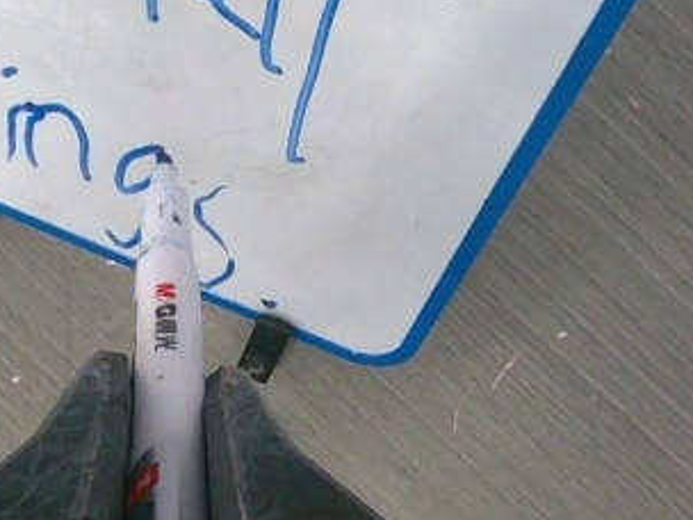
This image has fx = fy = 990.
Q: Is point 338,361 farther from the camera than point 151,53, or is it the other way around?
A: Point 338,361.
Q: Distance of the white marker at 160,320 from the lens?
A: Approx. 13.9 cm.
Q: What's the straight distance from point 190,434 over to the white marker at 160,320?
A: Approx. 2.3 cm.
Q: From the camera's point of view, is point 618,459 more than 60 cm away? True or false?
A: False.
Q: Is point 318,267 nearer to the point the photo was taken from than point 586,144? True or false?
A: True.
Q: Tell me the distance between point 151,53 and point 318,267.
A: Approx. 9.3 cm.
